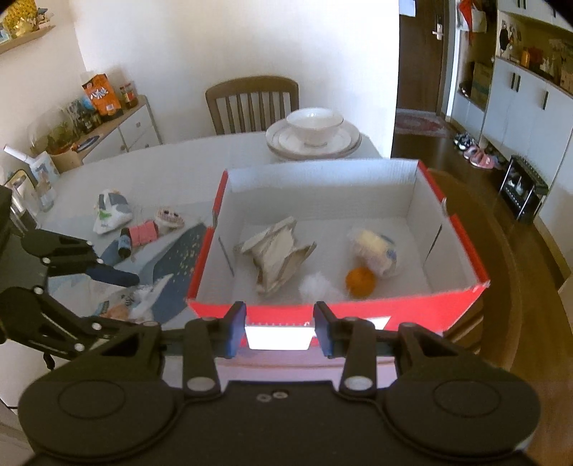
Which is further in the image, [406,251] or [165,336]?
[406,251]

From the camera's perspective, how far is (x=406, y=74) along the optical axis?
7.182 feet

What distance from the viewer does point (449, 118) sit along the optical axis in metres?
2.319

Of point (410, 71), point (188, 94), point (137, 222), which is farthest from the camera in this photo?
point (410, 71)

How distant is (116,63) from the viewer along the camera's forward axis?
0.970m

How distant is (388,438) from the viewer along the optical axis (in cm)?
3.7

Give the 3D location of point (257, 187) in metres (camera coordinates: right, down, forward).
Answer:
(-0.033, -0.081, 0.374)

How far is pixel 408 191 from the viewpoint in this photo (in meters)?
0.366

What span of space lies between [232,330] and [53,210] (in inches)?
33.01

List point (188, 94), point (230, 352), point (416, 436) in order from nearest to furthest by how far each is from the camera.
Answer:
point (416, 436) → point (230, 352) → point (188, 94)

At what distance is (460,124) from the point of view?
2.161 m

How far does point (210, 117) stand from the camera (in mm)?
1255

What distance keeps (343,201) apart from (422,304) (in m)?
0.220

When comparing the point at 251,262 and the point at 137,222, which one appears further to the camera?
the point at 137,222

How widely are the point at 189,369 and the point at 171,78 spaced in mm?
1441

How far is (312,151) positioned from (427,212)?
0.277 m

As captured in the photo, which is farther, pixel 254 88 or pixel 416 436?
pixel 254 88

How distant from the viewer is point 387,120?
1205 mm

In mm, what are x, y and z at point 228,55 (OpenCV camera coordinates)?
(-242, -882, 1001)

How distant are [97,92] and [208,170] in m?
0.991

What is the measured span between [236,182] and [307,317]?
22.7 cm

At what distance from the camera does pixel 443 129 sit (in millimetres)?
2214

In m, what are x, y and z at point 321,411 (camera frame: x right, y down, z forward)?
(0.009, 0.035, 0.048)
